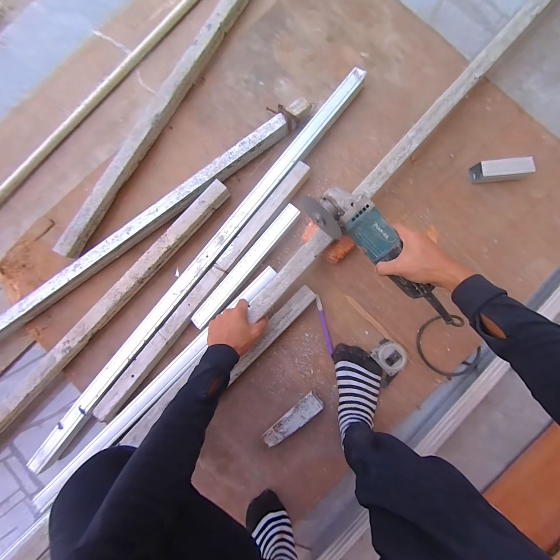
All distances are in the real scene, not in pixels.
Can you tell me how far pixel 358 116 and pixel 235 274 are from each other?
494 mm

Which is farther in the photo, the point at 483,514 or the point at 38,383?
the point at 38,383

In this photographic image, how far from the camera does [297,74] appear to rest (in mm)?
616

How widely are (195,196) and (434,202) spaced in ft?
1.826

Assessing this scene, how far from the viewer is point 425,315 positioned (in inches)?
21.34

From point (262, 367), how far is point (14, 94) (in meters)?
1.062

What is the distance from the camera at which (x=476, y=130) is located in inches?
22.94

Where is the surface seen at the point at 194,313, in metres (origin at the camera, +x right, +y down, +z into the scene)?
(-0.190, 0.074, 0.535)

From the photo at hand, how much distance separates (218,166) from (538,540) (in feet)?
3.384

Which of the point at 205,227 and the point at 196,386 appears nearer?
the point at 196,386

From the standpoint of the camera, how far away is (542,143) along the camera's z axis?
56.7cm

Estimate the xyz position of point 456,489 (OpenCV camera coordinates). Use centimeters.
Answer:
(15.7, 18.6, 21.4)

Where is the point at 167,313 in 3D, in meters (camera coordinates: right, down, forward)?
(-0.251, 0.075, 0.538)

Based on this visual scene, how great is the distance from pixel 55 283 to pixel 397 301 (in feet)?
2.567

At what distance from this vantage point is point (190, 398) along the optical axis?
33.8cm

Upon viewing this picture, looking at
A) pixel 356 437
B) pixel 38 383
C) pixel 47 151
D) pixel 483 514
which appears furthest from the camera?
pixel 47 151

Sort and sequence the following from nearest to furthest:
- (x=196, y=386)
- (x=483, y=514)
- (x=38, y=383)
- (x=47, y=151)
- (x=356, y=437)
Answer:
(x=483, y=514) → (x=196, y=386) → (x=356, y=437) → (x=38, y=383) → (x=47, y=151)

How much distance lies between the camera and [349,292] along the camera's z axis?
0.559 m

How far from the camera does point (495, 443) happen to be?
1.725ft

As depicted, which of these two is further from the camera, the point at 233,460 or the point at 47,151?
the point at 47,151

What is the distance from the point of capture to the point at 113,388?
1.730ft

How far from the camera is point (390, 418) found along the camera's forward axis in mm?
528

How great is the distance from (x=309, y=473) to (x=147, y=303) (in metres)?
0.543
